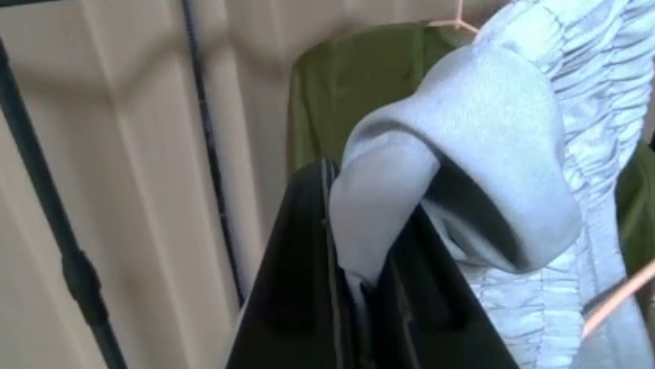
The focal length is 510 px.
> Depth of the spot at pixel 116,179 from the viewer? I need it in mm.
750 millimetres.
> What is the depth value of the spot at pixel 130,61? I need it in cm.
Depth: 65.3 centimetres.
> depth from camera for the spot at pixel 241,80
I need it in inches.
That's 26.1 inches.
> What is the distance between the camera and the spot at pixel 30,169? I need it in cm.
It's roughly 48.2 centimetres from the lens.
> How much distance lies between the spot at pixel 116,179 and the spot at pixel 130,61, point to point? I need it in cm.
~18.9 centimetres
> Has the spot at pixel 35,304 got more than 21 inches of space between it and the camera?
yes
